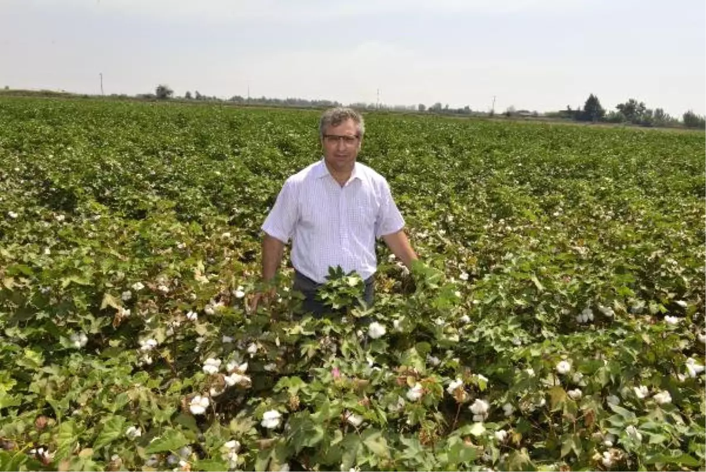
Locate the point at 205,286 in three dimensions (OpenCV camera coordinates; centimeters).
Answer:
(-100, 34, 345)

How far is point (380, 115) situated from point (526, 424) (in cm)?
3851

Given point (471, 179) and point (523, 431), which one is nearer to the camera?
point (523, 431)

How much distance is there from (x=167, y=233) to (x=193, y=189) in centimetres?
370

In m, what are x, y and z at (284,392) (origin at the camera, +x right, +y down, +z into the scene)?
(-0.30, 0.68, 2.22)

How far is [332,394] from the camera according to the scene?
6.72 ft

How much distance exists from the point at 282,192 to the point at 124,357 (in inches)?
53.0

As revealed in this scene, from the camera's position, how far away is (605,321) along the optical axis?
3.60 meters

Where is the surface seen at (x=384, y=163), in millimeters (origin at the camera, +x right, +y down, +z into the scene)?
(777, -1779, 12586)

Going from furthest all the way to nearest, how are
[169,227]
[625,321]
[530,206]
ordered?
[530,206] → [169,227] → [625,321]

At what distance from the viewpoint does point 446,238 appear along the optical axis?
6.54 meters

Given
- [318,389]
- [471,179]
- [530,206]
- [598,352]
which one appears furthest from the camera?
[471,179]

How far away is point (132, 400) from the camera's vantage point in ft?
7.45

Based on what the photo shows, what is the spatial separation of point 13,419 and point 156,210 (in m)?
5.59

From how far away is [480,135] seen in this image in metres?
23.6

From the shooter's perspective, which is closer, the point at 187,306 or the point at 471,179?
the point at 187,306

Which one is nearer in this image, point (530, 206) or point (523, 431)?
point (523, 431)

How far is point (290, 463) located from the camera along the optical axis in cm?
234

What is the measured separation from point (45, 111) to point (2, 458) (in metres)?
26.5

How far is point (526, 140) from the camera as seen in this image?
2177cm

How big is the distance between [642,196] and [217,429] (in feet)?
32.1

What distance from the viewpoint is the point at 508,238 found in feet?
19.7

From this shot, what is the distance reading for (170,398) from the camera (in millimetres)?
2297
